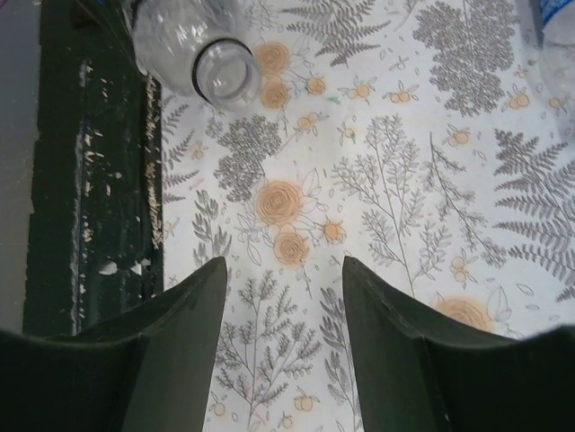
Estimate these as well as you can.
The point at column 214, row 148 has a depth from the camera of 331 mm.
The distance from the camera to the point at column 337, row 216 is 296 mm.
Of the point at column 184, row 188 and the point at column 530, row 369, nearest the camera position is the point at column 530, row 369.
